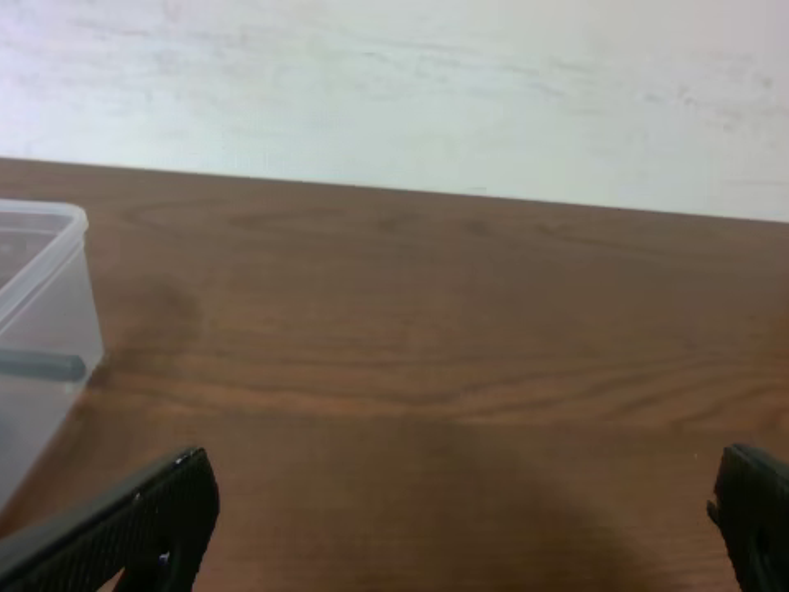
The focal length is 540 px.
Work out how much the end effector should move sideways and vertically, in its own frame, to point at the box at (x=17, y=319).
The gripper should go 19.7 centimetres left and 3.8 centimetres down.
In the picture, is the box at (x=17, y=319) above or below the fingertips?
In the picture, the box at (x=17, y=319) is above the fingertips.
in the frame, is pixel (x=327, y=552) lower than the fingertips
Yes.
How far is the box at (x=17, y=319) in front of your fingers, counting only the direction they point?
13.7 centimetres from the fingertips.
